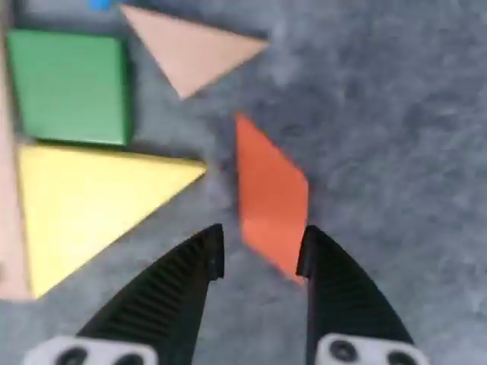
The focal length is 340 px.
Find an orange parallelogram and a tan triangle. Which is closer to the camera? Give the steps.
Orange parallelogram: pixel (272, 196), depth ≈ 14.0 cm
Tan triangle: pixel (189, 51), depth ≈ 11.5 cm
Compare the depths: 11.5 < 14.0
Closer to the camera: tan triangle
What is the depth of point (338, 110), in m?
0.130
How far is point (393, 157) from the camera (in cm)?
13.6
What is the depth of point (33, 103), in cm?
12.5
